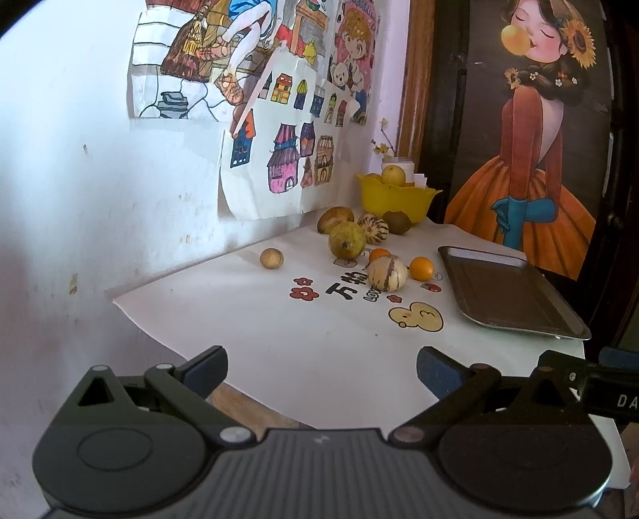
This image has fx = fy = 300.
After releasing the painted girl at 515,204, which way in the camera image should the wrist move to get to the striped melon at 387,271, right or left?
left
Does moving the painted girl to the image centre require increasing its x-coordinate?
no
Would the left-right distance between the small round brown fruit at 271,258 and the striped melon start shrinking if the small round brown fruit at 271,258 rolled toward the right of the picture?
yes
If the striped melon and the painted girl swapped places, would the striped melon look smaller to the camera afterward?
yes
